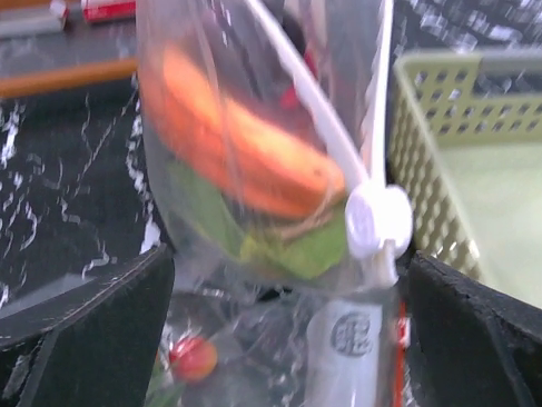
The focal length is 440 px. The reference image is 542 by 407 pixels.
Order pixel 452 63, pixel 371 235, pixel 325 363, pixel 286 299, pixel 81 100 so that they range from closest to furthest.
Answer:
pixel 371 235 < pixel 325 363 < pixel 286 299 < pixel 452 63 < pixel 81 100

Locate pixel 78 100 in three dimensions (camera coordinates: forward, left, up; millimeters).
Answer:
(406, 175, 94)

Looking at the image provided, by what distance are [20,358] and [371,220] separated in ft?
0.239

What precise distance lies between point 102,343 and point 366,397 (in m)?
0.130

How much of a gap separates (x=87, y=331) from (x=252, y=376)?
0.544ft

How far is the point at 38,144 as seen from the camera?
36.8cm

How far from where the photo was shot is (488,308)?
9.0cm

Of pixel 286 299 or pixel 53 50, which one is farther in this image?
pixel 53 50

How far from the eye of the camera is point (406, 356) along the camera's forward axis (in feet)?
0.807

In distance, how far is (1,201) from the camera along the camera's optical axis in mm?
328

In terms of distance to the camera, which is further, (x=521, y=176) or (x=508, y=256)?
(x=521, y=176)

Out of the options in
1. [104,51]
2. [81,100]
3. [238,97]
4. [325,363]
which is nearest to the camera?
[238,97]

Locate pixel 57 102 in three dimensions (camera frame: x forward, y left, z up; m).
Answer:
(0.404, 0.194, 0.091)

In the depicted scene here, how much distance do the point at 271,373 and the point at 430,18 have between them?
44.0cm

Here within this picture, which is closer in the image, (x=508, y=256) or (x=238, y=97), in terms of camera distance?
(x=238, y=97)

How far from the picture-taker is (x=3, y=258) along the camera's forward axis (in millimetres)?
296

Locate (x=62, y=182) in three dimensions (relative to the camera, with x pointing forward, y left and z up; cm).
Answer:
(34.0, 15.9, 1.6)

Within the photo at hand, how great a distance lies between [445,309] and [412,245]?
0.610 ft

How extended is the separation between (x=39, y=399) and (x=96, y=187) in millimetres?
279

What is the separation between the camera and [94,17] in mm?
478

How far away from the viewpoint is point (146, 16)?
199 mm

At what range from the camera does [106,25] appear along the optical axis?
1.598 ft

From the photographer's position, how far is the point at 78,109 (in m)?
0.398
